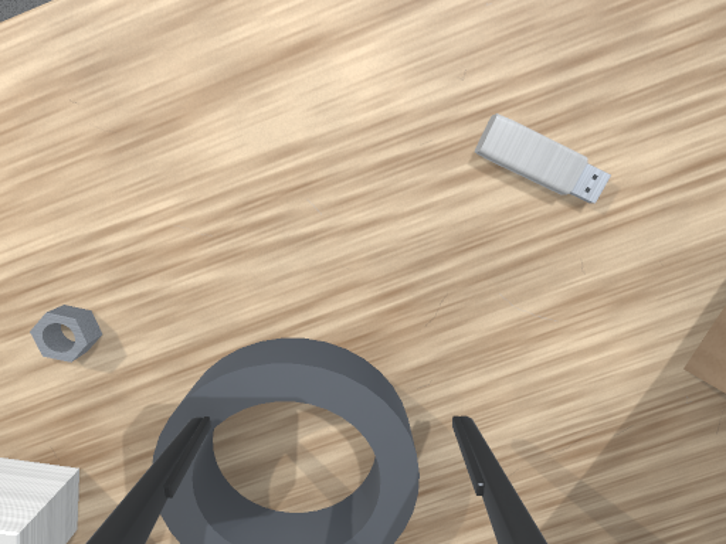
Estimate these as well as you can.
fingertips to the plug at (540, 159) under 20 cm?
Yep.

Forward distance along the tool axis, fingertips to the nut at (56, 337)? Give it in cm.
Still 2.2 cm.

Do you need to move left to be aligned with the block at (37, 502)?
Yep.

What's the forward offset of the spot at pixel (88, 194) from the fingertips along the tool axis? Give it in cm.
About 3.0 cm.

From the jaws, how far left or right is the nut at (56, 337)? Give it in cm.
11.5 cm to the left or so.

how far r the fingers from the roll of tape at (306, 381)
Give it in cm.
Around 1.8 cm to the roll of tape at (306, 381).

